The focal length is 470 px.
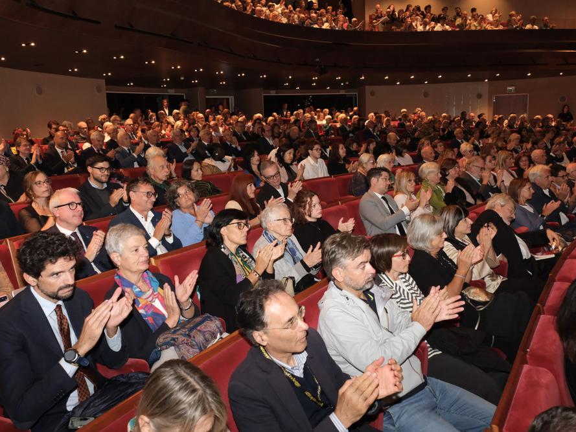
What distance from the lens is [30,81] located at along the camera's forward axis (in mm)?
11825

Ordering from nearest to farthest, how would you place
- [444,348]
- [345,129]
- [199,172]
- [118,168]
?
[444,348] < [199,172] < [118,168] < [345,129]

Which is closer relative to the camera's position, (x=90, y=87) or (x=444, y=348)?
(x=444, y=348)

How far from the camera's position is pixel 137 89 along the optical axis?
16.6m

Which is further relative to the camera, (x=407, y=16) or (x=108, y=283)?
(x=407, y=16)

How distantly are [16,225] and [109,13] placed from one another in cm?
529

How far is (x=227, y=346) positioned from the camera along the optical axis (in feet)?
6.21

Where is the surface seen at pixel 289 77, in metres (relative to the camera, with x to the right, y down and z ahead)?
(0.06, -4.49, 15.27)

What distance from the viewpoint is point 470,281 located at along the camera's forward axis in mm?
3222

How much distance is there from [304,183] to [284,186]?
0.61 m

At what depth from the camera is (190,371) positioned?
4.51ft

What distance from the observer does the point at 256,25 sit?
11649 mm

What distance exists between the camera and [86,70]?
12.1 m

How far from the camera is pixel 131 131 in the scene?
8749 millimetres

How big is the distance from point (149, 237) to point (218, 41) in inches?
320

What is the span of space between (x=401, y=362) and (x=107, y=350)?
4.36ft

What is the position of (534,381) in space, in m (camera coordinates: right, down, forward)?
(0.86, 0.58, 1.64)

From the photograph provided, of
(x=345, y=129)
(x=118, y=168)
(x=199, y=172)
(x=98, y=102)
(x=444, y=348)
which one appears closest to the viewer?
(x=444, y=348)

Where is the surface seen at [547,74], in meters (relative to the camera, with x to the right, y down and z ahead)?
(9.58, -5.24, 17.34)

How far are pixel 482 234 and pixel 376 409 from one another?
2045 mm

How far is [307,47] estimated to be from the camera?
13307mm

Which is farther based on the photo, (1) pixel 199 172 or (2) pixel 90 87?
(2) pixel 90 87

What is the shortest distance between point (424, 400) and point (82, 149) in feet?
22.3
